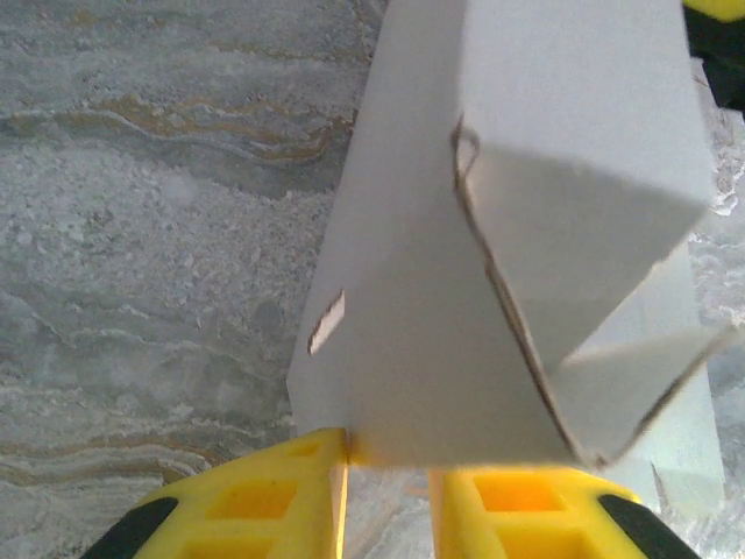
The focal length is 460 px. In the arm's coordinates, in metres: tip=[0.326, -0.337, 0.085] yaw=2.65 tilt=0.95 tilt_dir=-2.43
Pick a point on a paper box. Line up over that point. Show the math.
Paper box: at (526, 169)
Where the gripper would land: (384, 452)
Error right in the image ≈ -0.014 m (as if seen from straight overhead; perspective puts the point's pixel right of the landing spot)
Error up in the image ≈ 0.022 m
Image right, in the arm's axes = (cos(yaw), sin(yaw)) = (cos(2.65), sin(2.65)) = (-0.882, 0.472)
Image up, in the arm's axes = (-sin(yaw), cos(yaw)) = (-0.472, -0.882)
Move = error right × image right + error up × image up = -0.014 × (-0.882, 0.472) + 0.022 × (-0.472, -0.882) = (0.002, -0.026) m
Goal = tip + move = (0.326, -0.337) + (0.002, -0.026) = (0.328, -0.363) m
Length of the move = √(0.002² + (-0.026)²) = 0.026 m
Lined up to begin with (within 0.02 m)? 0.026 ≥ 0.02, so no
